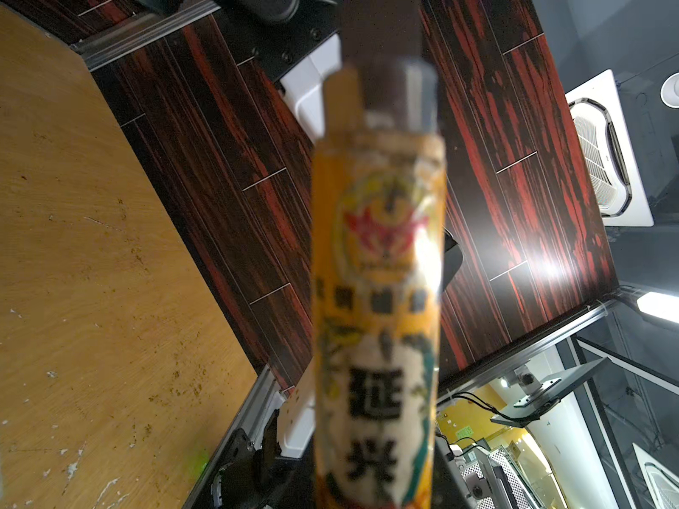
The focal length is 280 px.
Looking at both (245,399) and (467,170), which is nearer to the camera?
(245,399)

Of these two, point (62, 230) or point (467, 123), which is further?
point (467, 123)

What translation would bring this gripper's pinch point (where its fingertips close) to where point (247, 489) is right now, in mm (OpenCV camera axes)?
(-35, 11, -11)

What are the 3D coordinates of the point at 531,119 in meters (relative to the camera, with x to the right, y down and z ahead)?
(0.461, -0.304, 0.648)

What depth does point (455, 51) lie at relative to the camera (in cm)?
64.0

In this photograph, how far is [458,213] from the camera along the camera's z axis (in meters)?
0.678

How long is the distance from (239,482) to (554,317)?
86.5cm

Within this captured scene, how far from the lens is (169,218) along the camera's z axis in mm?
623

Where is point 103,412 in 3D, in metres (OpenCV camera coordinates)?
(-0.257, 0.162, 0.337)

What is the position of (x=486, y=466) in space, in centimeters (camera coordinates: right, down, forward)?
(4.1, 5.5, 7.5)

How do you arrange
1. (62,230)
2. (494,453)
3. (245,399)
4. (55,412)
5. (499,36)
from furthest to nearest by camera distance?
1. (499,36)
2. (245,399)
3. (62,230)
4. (55,412)
5. (494,453)

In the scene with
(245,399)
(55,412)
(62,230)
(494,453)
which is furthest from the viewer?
(245,399)

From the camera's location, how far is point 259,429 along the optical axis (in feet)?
0.270

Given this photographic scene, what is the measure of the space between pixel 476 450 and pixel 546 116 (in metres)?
0.814

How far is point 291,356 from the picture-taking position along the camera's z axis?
0.713 metres

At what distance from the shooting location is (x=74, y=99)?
532 mm

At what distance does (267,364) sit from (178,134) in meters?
0.529

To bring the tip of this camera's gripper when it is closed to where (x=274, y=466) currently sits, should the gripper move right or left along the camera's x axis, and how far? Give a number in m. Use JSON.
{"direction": "left", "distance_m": 0.081}

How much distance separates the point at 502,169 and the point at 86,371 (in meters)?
0.812

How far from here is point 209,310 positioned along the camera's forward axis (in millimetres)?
608

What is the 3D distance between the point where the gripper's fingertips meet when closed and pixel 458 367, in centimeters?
72.6

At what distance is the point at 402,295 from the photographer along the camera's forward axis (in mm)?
52

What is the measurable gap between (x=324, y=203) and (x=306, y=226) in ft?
2.070

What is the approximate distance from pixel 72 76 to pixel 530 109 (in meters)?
0.931

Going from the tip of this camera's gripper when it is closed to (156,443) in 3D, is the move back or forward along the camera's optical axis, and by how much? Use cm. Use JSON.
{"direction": "forward", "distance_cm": 27.9}

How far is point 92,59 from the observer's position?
621 millimetres
